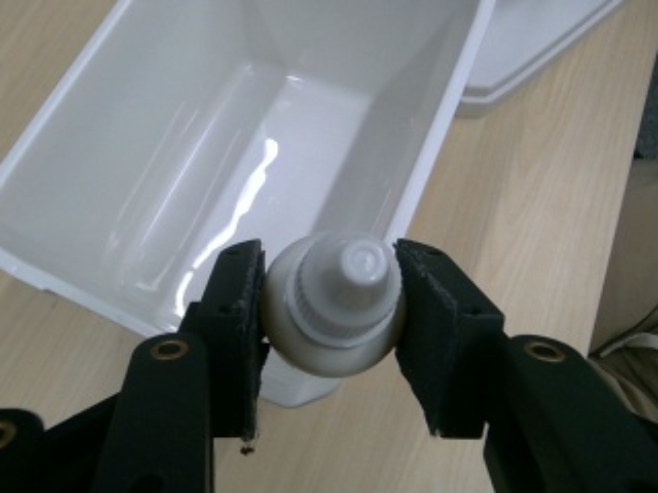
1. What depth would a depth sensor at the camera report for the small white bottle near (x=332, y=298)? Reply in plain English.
From the look of it, the small white bottle near (x=332, y=298) is 0.080 m from the camera.
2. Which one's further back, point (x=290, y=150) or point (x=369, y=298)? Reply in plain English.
Checking point (x=290, y=150) against point (x=369, y=298), the farther from the camera turns out to be point (x=290, y=150).
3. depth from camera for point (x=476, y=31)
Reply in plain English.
In camera coordinates, point (x=476, y=31) has a depth of 0.214 m.
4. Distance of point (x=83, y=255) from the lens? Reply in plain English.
In camera coordinates, point (x=83, y=255) has a depth of 0.273 m.
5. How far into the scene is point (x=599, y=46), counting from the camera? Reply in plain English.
The picture puts point (x=599, y=46) at a depth of 0.380 m.
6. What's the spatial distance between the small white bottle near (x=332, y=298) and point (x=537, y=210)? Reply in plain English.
The 3D distance between the small white bottle near (x=332, y=298) and point (x=537, y=210) comes to 0.294 m.
